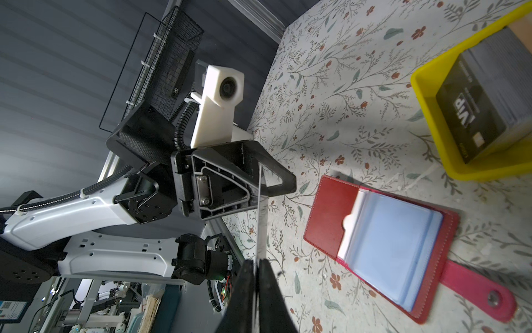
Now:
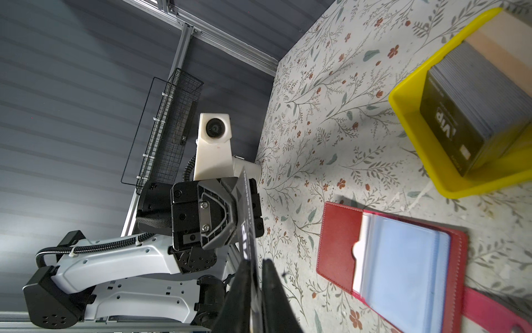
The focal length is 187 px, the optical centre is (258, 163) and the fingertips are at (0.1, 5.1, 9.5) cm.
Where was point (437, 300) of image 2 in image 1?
[419, 268]
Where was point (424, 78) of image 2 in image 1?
[453, 62]
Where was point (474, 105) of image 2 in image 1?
[503, 93]
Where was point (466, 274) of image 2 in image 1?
[449, 248]
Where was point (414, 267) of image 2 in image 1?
[403, 240]
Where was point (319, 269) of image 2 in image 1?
[306, 236]
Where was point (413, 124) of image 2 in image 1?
[431, 108]
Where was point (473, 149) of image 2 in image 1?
[489, 137]
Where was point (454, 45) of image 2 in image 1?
[494, 30]
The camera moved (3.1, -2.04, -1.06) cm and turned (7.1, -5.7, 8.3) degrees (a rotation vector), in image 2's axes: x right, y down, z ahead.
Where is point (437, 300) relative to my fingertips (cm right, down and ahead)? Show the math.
In image 1: (419, 268)
Lens distortion: small
Without the rotation = (419, 268) rotated by (-7.1, 5.7, -8.3) degrees = (489, 283)
Disparity in x = 489 − 437 = 52 px
Pixels from centre = 489 − 258 = 231 px
Depth = (focal length × move right − pixels from centre × move ahead) ÷ disparity = (187 × 3.1 − 231 × (-1.06)) ÷ 52 = (579.7 − (-244.86)) ÷ 52 = 824.56 ÷ 52 = 15.9 cm
Right of the camera ≈ 15.3 cm
Down from the camera ≈ 10.9 cm
From the fingertips = (right, down, depth) − fingertips = (15.3, 10.9, 15.9) − (0.1, 5.1, 9.5) = (15.2, 5.8, 6.4) cm
Would closing now pinch that exact spot? no
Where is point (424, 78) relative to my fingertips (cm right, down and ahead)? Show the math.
In image 1: (453, 62)
Lens distortion: small
Without the rotation = (453, 62) rotated by (-7.1, 5.7, -8.3) degrees = (464, 52)
Disparity in x = 464 − 424 = 40 px
Pixels from centre = 464 − 258 = 206 px
Depth = (focal length × move right − pixels from centre × move ahead) ÷ disparity = (187 × 3.1 − 206 × (-1.06)) ÷ 40 = (579.7 − (-218.36)) ÷ 40 = 798.06 ÷ 40 = 20.0 cm
Right of the camera ≈ 17.9 cm
Down from the camera ≈ -8.4 cm
From the fingertips = (right, down, depth) − fingertips = (17.9, -8.4, 20.0) − (0.1, 5.1, 9.5) = (17.8, -13.5, 10.5) cm
Would closing now pinch that exact spot? no
